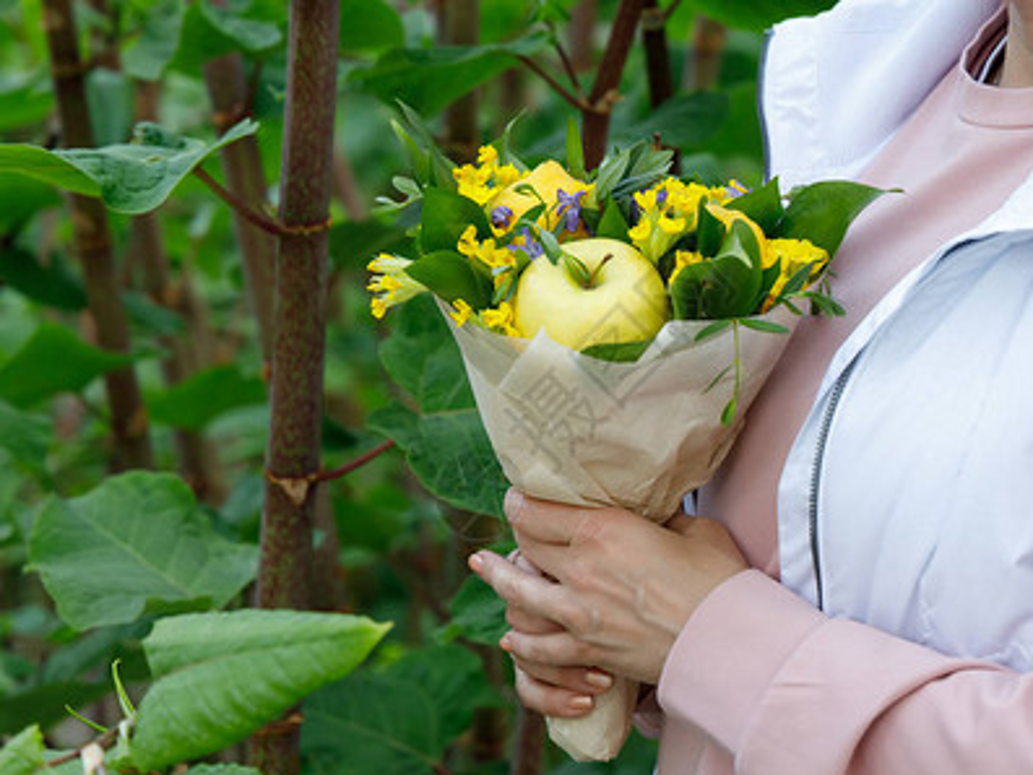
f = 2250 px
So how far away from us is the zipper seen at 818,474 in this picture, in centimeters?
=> around 122.4 cm
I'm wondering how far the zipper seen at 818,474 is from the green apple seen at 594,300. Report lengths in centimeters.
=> around 16.6 cm
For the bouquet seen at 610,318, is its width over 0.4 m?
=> no
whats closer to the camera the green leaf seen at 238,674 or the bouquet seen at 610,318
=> the green leaf
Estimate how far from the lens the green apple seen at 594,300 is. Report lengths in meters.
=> around 1.158 m
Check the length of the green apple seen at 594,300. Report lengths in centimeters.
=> around 7.7 cm
